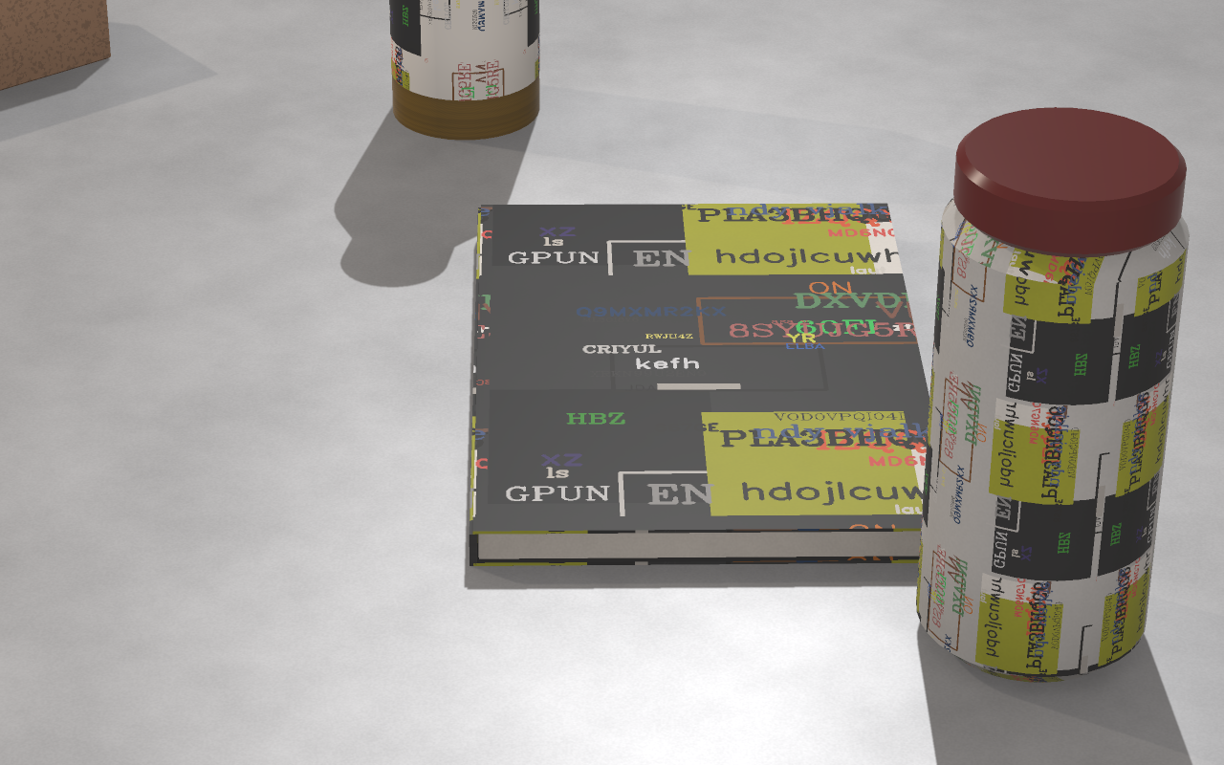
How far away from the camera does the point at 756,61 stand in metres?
1.149

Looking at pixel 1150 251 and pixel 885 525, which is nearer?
pixel 1150 251

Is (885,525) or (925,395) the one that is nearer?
(885,525)

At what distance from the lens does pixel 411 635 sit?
2.737 feet

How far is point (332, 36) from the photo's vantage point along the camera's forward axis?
45.85 inches

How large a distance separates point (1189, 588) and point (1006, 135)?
0.153 m

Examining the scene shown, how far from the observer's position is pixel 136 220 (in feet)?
3.403

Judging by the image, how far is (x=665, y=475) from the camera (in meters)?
0.882

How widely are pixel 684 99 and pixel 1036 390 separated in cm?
37.4

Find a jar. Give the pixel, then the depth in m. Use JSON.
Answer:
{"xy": [1051, 391], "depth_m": 0.768}

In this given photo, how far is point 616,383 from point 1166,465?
160 mm

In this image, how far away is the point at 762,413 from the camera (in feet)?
2.991

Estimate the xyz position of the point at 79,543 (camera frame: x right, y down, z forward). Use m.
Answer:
(-0.146, 0.044, 0.871)

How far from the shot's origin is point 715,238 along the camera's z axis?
1.005m

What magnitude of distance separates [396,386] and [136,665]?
0.155 m

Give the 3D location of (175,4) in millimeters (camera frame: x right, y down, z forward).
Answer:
(-164, -142, 1189)

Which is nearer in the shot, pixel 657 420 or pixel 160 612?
pixel 160 612

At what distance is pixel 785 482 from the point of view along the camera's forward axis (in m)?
0.880
